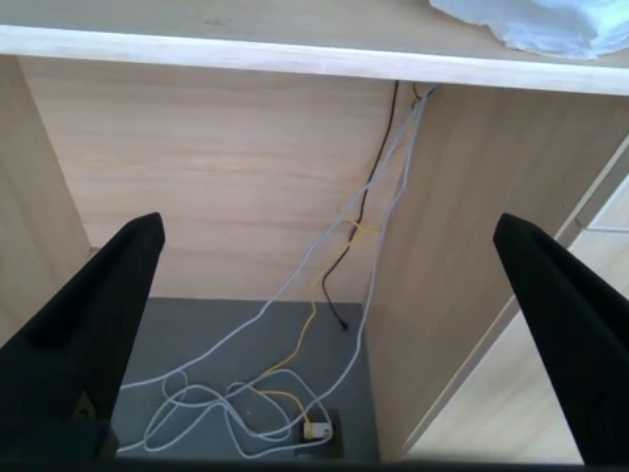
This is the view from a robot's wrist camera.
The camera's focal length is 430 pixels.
**In terms of distance from the camera, does point (180, 307) exceed point (571, 231)?**
yes

**Need to know how much deeper point (376, 270) is than point (16, 361). (in inches) No need to be exact.**
41 inches, approximately.

**Checking: how far is point (262, 207) from my camera right now, in inches? No need to be exact.**
39 inches or so.

**Would you say point (518, 126) lies more than 10 inches from where the camera is?**
yes

**If I'm looking through this camera, how far away is point (13, 83), in inches? No need to be exact.**
Point (13, 83) sits about 28 inches away.

